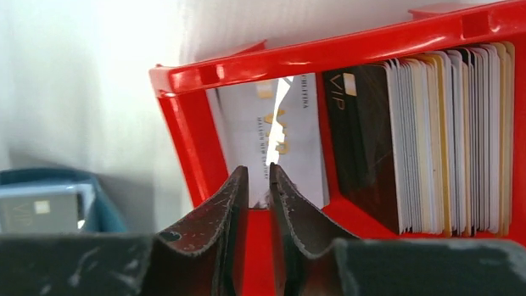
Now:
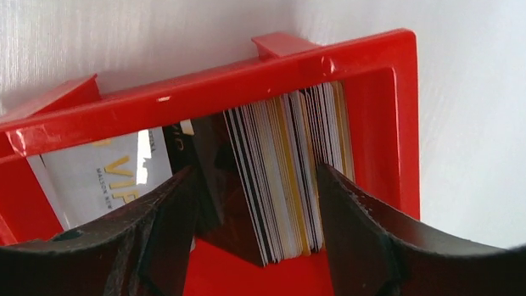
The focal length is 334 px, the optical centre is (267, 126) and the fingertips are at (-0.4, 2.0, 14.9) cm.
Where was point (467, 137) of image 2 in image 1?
out of view
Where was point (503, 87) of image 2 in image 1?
out of view
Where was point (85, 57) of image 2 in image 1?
[260, 25]
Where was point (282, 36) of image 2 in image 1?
[443, 6]
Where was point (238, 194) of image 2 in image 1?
[388, 158]
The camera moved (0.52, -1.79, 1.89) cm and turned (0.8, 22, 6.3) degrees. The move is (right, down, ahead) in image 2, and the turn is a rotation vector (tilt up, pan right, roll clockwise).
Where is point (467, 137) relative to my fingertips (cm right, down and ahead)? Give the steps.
In image 1: out of view, so can't triangulate
Depth ≈ 21.4 cm
Right of the camera ≈ 13.0 cm
Down from the camera ≈ 0.7 cm
From the fingertips = (right, down, depth) − fingertips = (13.0, 0.7, 21.4) − (-0.4, 2.0, 14.9) = (13.4, -1.3, 6.5) cm
Between the fingers? no
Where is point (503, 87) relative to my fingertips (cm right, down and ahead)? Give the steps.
In image 1: out of view, so can't triangulate
Depth ≈ 20.8 cm
Right of the camera ≈ 15.0 cm
Down from the camera ≈ -2.5 cm
From the fingertips = (right, down, depth) − fingertips = (15.0, -2.5, 20.8) − (-0.4, 2.0, 14.9) = (15.4, -4.5, 5.9) cm
Between the fingers? no
